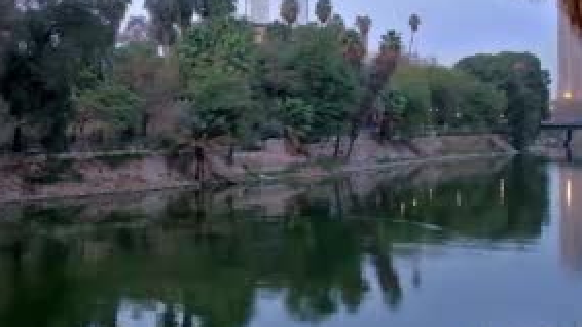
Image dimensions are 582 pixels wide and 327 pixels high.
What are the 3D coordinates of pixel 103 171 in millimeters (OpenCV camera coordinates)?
(-11288, 510, 55884)

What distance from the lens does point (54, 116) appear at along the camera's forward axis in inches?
1922

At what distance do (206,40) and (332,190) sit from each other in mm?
17534

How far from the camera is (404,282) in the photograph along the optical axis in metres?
28.5

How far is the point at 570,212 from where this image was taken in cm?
4836

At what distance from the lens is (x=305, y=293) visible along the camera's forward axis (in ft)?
88.0

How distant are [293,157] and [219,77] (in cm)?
1406

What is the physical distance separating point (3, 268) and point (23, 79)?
61.2 feet

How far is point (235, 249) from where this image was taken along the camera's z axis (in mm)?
34827

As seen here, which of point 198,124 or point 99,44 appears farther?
point 198,124

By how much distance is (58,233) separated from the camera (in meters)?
39.2

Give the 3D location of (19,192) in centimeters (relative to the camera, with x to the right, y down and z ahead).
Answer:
(-1476, 159, 5009)

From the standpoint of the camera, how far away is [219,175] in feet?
208

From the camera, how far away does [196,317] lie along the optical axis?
2358 centimetres

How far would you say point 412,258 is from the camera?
33323 mm

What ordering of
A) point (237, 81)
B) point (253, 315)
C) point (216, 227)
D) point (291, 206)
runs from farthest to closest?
point (237, 81), point (291, 206), point (216, 227), point (253, 315)

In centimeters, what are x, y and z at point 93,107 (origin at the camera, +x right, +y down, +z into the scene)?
(-1157, -324, 5412)

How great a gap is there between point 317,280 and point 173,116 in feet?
102

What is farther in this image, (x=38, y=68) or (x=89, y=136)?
(x=89, y=136)

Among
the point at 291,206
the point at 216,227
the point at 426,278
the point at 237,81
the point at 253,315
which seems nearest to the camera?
the point at 253,315

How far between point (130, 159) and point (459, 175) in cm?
2925

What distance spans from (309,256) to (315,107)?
3964 centimetres
